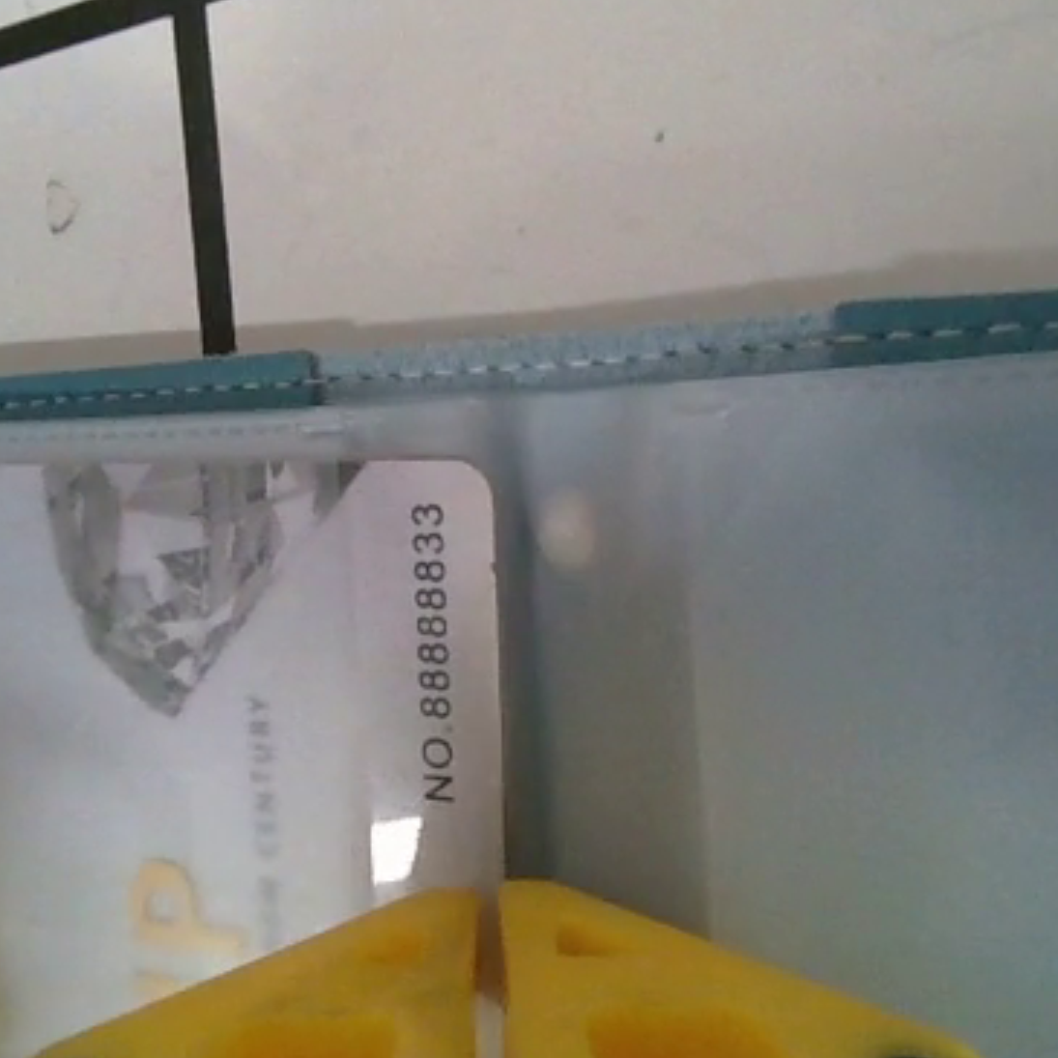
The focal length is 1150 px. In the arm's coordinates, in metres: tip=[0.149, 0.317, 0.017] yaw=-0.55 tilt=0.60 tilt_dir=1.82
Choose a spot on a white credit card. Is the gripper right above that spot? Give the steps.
White credit card: at (227, 662)
Where the gripper would land: (526, 916)
Error right in the picture ≈ -0.029 m
Error up in the picture ≈ 0.021 m
Picture right, in the arm's axes = (cos(yaw), sin(yaw)) = (cos(-0.55), sin(-0.55)) = (0.853, -0.523)
Picture up, in the arm's axes = (-sin(yaw), cos(yaw)) = (0.523, 0.853)
Move = error right · picture right + error up · picture up = -0.029 · (0.853, -0.523) + 0.021 · (0.523, 0.853) = (-0.014, 0.033) m
Target = tip + move = (0.149, 0.317) + (-0.014, 0.033) = (0.135, 0.350) m
Distance to move = √((-0.014)² + 0.033²) = 0.036 m
Lined up (within 0.02 m)? 0.036 ≥ 0.02, so no
